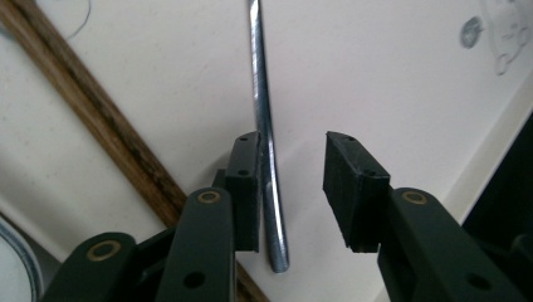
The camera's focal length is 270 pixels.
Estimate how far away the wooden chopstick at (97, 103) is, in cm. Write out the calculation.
Physical span ≈ 1.1 cm
Opposite edges: (81, 117), (108, 95)
Apparent span = √((108 − 81)² + (117 − 95)²) = 35 px
Depth = focal length × physical span ÷ apparent span = 270 × 1.1 ÷ 35 = 8.5 cm
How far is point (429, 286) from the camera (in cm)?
5.1
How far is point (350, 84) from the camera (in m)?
0.147
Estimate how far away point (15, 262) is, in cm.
8.4
